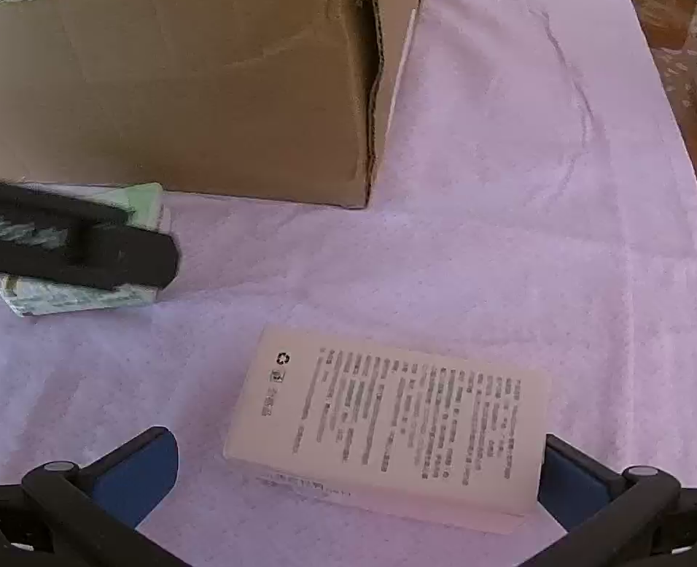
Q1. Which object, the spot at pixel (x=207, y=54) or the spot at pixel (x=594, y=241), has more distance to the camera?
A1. The spot at pixel (x=594, y=241).

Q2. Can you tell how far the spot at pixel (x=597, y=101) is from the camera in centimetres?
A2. Roughly 23.6 centimeters.

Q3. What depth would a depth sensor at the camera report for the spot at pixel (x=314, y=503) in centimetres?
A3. Roughly 14.4 centimeters.

